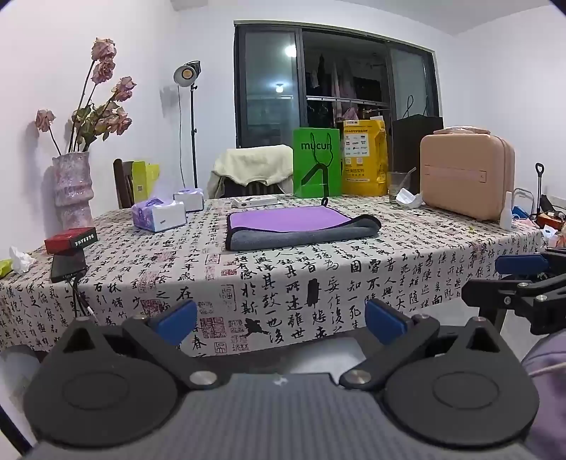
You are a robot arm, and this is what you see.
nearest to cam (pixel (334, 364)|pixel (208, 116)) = pixel (334, 364)
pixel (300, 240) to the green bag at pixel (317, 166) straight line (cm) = 59
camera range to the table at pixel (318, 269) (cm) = 36
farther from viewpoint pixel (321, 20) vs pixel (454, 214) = pixel (321, 20)
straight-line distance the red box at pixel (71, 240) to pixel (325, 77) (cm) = 337
